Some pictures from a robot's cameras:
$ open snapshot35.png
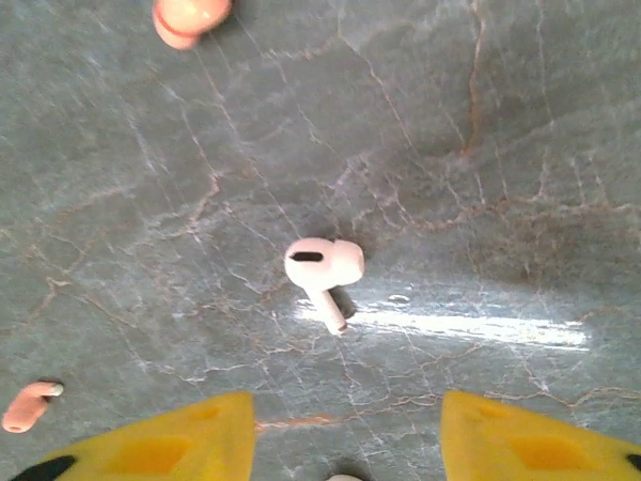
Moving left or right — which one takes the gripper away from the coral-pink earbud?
right
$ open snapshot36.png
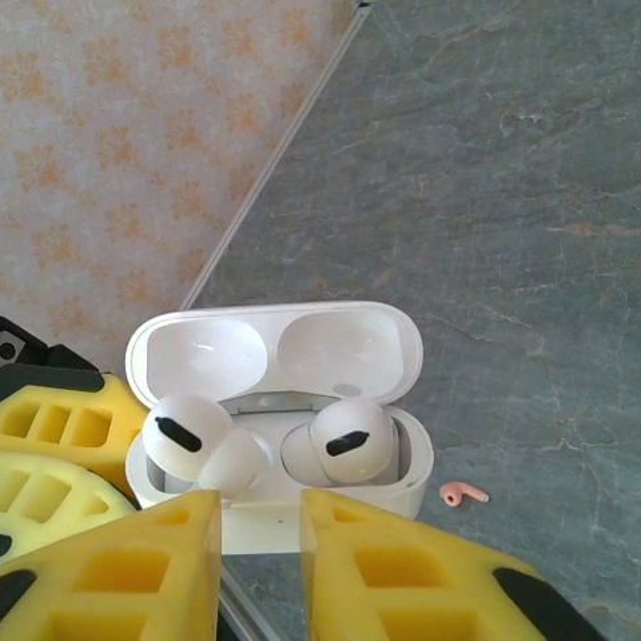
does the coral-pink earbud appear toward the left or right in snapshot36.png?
right
